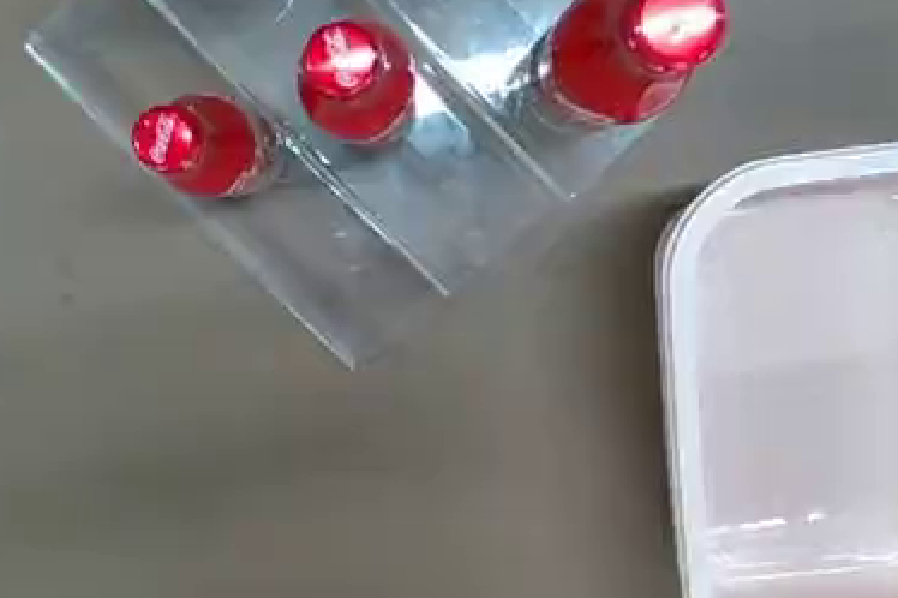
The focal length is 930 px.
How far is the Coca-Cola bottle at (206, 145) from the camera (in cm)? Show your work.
Actual span ≈ 4.6 cm
Endpoints: (206, 97), (206, 195)
Span in pixels = 195 - 97 = 98 px
Distance from the camera = focal length · actual span / span in pixels = 930 · 4.6 / 98 = 43.7 cm
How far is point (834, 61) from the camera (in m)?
0.588
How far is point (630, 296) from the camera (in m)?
0.613
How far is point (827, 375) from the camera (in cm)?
61.5
